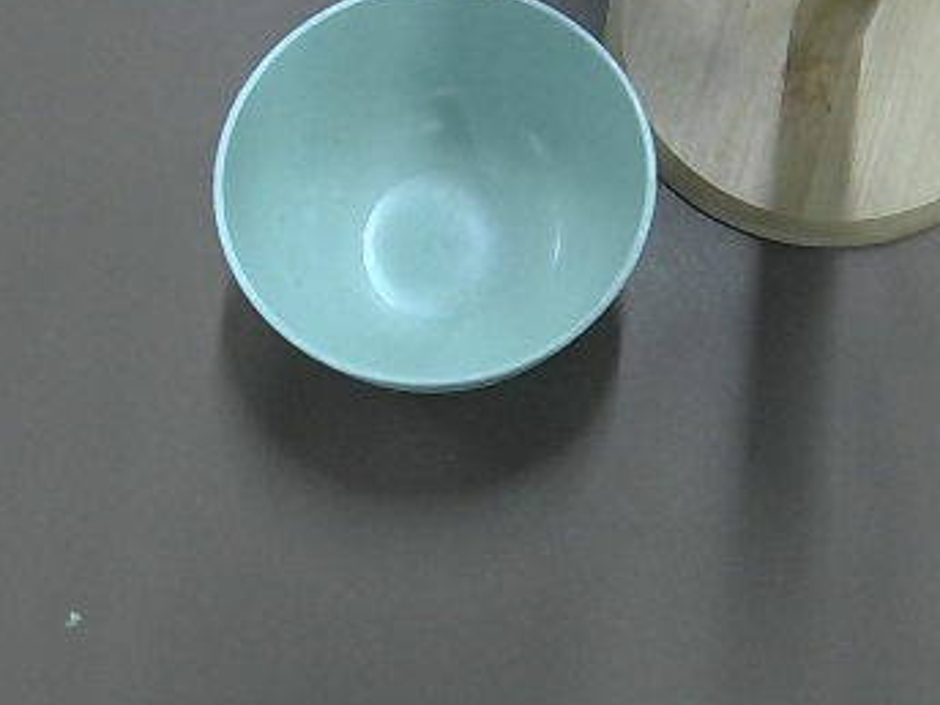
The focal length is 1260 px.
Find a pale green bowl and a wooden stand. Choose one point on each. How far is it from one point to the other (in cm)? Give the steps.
Pale green bowl: pixel (435, 170), depth ≈ 42.7 cm
Wooden stand: pixel (826, 28), depth ≈ 40.9 cm
Gap in the image plane ≈ 13.3 cm
Depth gap = 42.7 - 40.9 = 1.8 cm
Total distance = √(gap in the image plane² + depth gap²) = √(13.3² + 1.8²) = 13.4 cm
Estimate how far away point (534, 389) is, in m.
0.42
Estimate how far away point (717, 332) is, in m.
0.42
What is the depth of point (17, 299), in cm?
44.0
